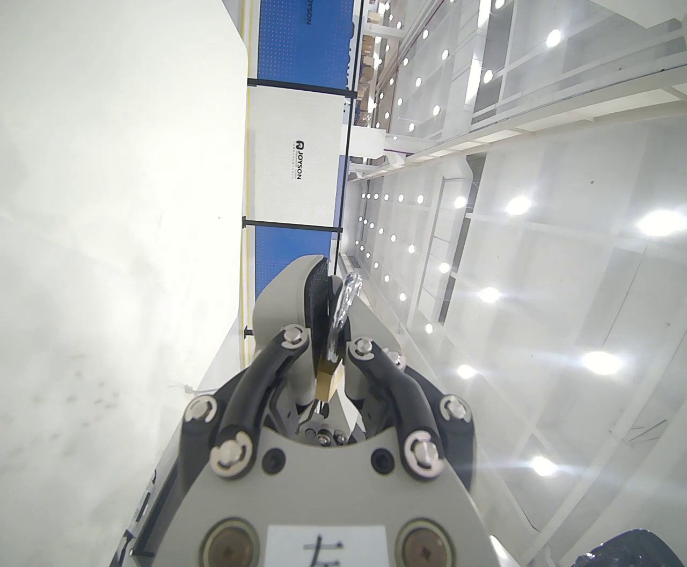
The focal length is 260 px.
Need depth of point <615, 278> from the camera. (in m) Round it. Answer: Approximately 3.16 m
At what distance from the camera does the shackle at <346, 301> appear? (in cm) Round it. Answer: Approximately 11 cm
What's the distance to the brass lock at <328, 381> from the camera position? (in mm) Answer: Approximately 115 mm
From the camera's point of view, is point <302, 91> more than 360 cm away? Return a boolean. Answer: False
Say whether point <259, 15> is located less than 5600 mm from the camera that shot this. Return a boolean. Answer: True
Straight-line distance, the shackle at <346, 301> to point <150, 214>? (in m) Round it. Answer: Approximately 0.25 m
